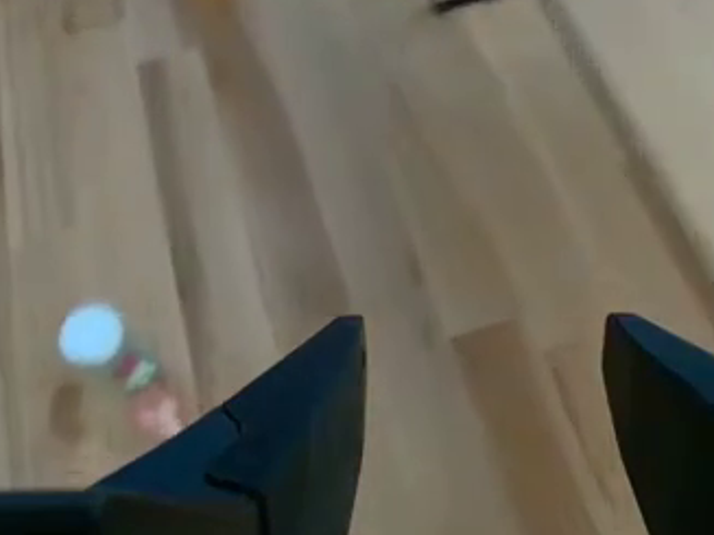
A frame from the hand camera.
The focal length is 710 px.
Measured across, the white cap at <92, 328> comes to 28 millimeters.
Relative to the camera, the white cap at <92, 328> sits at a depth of 316 millimeters.
